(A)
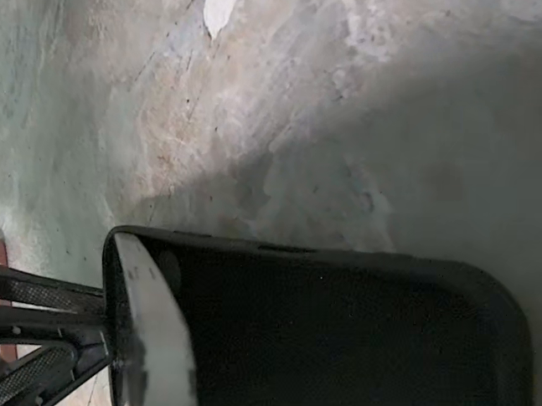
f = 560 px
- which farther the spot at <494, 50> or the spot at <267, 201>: the spot at <267, 201>
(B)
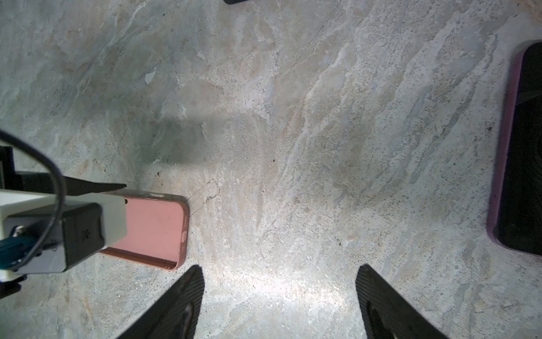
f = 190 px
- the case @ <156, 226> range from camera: 24.0 cm
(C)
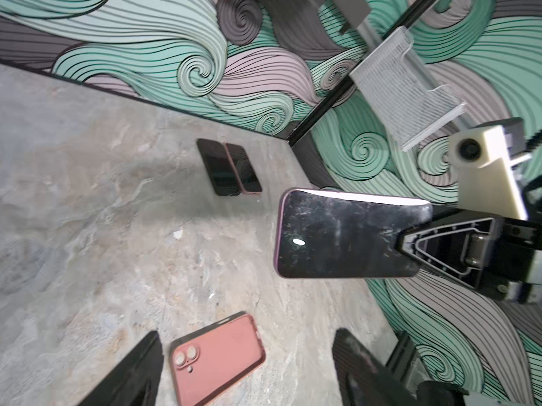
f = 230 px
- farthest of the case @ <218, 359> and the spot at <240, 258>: the spot at <240, 258>
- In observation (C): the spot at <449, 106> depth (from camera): 62.1 cm
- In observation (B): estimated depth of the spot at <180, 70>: 25.0 cm
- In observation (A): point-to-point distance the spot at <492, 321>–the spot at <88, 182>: 18.0 cm
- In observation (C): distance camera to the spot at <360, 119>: 81.5 cm
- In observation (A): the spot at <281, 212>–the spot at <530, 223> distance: 6.1 cm
